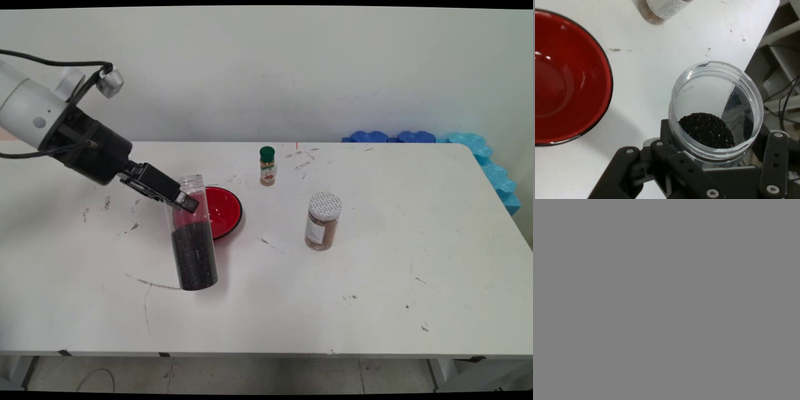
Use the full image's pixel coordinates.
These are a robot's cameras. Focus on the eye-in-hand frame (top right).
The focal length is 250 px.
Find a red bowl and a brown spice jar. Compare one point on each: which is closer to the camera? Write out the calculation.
Red bowl: at (563, 78), depth ≈ 33.3 cm
Brown spice jar: at (659, 10), depth ≈ 41.4 cm
Comparison: 33.3 < 41.4
Closer to the camera: red bowl
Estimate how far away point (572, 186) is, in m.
0.328
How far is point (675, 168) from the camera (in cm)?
11.0
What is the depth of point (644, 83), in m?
0.418
